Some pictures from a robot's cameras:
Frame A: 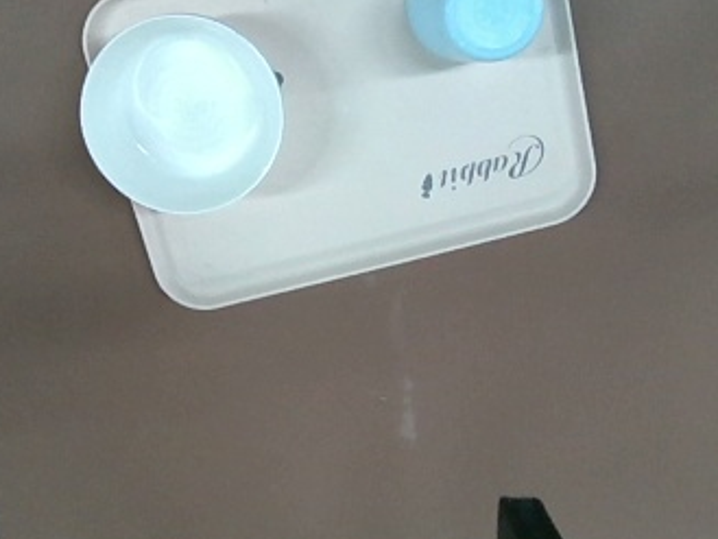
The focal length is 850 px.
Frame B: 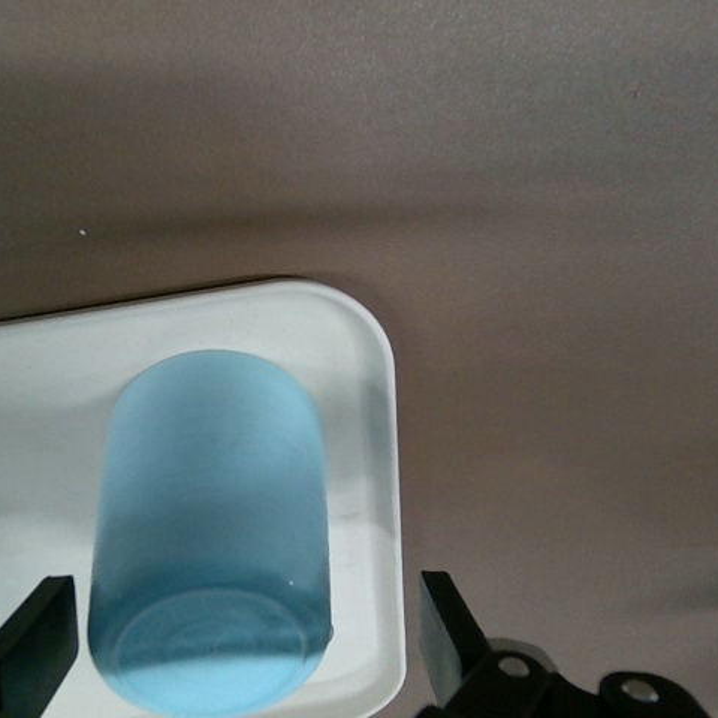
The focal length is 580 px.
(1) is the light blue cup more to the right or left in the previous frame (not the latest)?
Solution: right
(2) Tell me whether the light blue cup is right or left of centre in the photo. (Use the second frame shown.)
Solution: left
